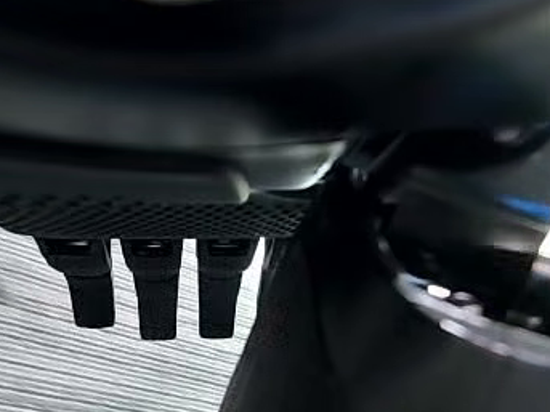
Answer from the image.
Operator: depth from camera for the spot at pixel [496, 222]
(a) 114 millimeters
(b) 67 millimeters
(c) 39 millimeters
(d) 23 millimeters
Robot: b
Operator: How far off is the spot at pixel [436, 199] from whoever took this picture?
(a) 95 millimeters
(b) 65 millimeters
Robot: b
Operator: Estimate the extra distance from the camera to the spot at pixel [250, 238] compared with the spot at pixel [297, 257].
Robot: 21 millimeters.
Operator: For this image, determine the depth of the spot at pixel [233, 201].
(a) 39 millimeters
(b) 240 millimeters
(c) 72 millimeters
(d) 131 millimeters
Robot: c
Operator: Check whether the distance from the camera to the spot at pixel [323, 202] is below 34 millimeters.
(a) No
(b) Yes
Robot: a
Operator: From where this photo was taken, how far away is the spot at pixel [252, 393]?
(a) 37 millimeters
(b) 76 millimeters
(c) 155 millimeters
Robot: b
